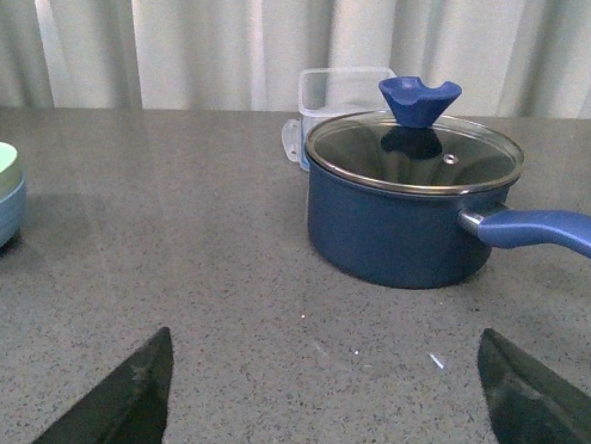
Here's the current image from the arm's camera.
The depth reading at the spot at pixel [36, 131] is sixty-seven centimetres.
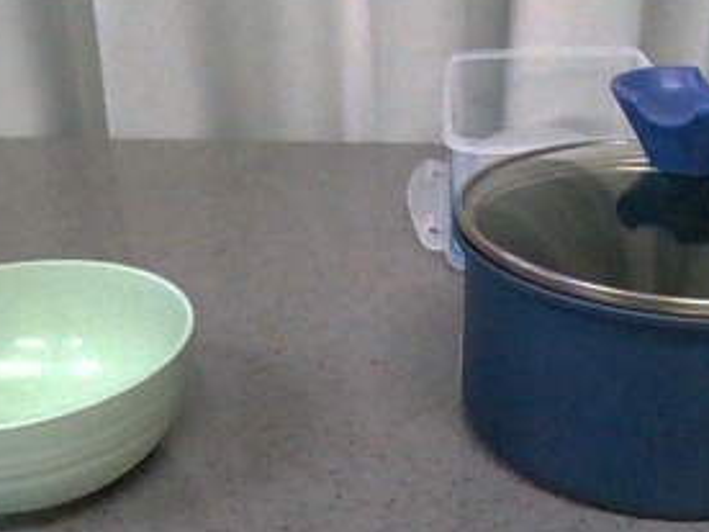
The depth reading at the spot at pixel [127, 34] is seventy-seven centimetres.
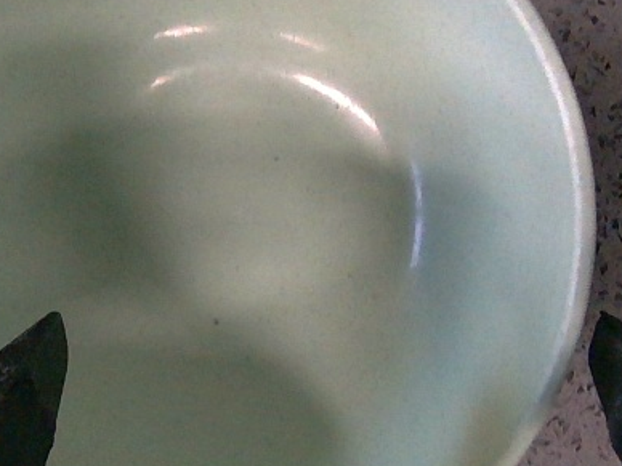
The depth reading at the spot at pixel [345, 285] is sixteen centimetres.
